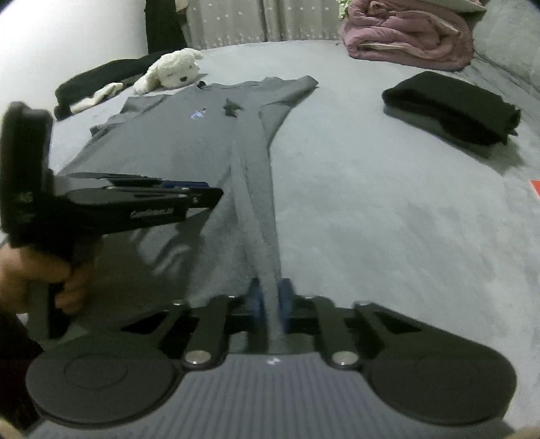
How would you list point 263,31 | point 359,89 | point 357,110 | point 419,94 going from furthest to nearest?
point 263,31 → point 359,89 → point 357,110 → point 419,94

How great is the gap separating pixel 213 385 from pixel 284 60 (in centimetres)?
91.5

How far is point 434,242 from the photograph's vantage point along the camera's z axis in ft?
0.585

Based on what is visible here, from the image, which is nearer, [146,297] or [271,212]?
[146,297]

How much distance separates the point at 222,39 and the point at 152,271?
8.794ft

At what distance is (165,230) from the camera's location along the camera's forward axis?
0.670 feet

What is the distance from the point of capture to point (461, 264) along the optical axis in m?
0.159

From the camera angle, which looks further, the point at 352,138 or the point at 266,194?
the point at 352,138

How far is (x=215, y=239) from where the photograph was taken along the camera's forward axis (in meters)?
0.176

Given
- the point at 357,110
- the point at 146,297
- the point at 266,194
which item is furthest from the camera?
the point at 357,110

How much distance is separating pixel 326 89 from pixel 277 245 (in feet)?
1.364

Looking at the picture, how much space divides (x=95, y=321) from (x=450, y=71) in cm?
115.5

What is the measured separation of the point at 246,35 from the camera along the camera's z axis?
194.5 centimetres

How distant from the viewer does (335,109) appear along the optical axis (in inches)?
14.87

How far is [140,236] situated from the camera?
0.204 metres

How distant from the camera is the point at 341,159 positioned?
0.272m

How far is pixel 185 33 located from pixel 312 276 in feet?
9.590

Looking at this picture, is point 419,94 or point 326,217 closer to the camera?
point 326,217

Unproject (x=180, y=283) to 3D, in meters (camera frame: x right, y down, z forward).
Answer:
(-0.061, 0.039, 0.157)

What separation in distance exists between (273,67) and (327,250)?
69.2 cm

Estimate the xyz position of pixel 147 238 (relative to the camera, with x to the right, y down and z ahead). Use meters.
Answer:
(-0.108, 0.012, 0.201)

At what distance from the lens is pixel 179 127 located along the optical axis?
346mm

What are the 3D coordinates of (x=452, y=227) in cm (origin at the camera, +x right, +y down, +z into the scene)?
(16.5, 0.2, 18.6)
